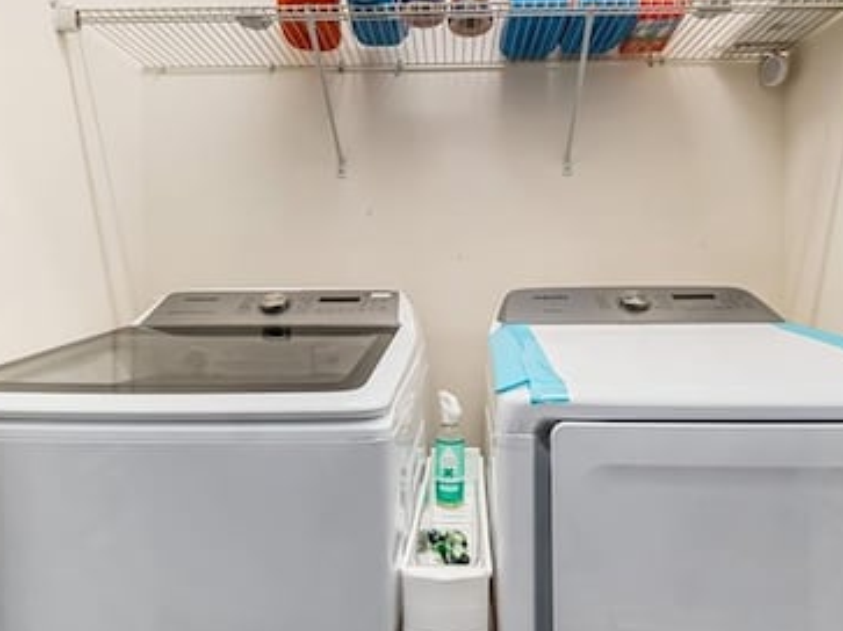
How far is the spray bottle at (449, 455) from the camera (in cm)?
119.8
